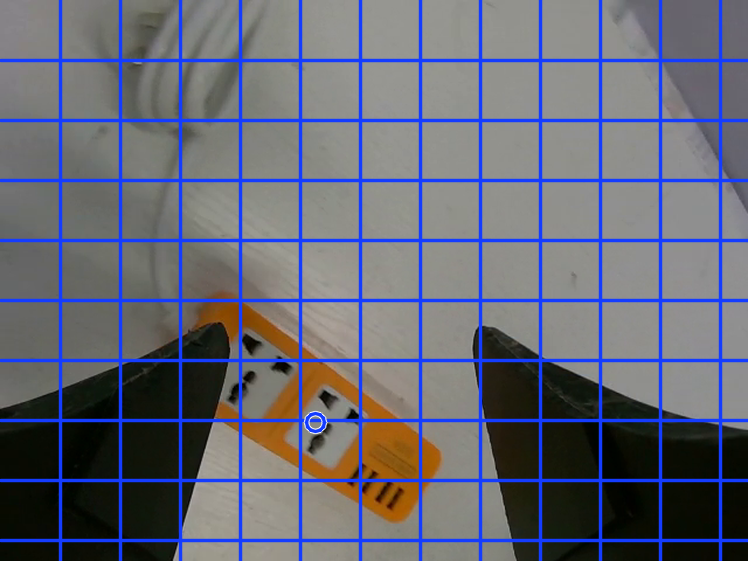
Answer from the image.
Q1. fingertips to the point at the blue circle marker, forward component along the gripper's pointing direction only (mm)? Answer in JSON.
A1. {"value_mm": 10}

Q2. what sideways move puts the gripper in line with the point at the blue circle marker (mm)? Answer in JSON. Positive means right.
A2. {"right_mm": -19}

